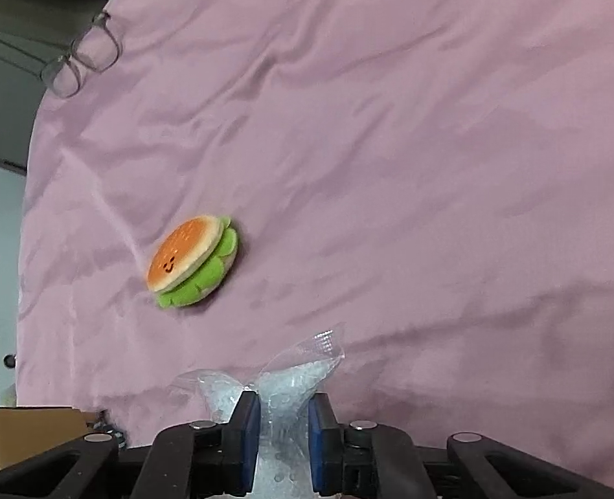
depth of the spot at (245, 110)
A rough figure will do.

The spot at (245, 110) sits about 30 centimetres away.

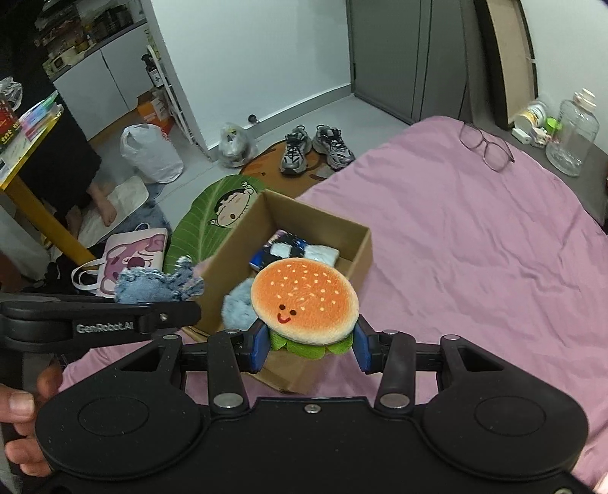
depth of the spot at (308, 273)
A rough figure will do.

The spot at (308, 273) sits about 14 centimetres away.

